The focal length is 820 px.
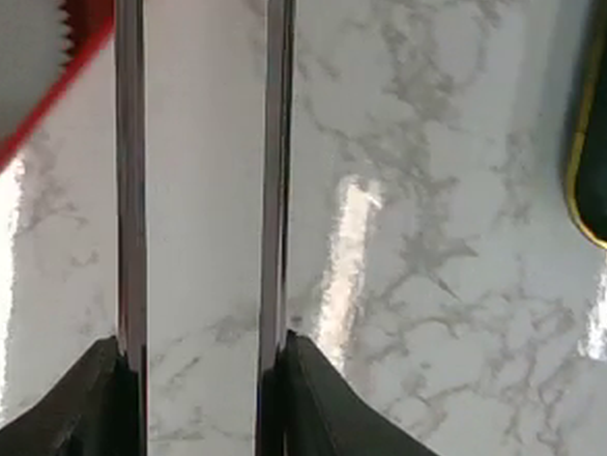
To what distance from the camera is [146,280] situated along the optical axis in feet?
1.110

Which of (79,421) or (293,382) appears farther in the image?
(293,382)

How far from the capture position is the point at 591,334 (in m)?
0.388

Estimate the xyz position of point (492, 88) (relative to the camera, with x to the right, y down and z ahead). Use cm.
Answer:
(7.7, -5.8, 35.1)

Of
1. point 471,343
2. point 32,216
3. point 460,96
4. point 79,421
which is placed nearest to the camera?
point 79,421

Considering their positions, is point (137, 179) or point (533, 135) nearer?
point (137, 179)

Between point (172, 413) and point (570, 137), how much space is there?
210 mm

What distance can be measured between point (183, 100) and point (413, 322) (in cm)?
14.1

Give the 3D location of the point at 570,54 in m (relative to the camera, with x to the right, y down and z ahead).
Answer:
(0.110, -0.072, 0.354)

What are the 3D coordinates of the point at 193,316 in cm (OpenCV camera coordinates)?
(-4.8, 3.8, 35.0)

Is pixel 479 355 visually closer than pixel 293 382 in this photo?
No

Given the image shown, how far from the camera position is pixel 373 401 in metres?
0.376

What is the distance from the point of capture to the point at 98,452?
0.322 ft

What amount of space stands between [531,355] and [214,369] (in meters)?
0.146

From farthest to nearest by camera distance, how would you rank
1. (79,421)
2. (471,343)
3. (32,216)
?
(471,343) > (32,216) > (79,421)

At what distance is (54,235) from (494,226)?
0.620 ft

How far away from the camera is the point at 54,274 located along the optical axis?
33.4 centimetres

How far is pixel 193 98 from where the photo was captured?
328 mm

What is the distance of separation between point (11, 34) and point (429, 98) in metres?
0.169

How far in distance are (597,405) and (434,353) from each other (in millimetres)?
87

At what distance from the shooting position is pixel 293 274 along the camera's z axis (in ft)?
1.160

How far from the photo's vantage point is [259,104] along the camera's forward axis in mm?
333

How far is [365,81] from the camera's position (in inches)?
13.38
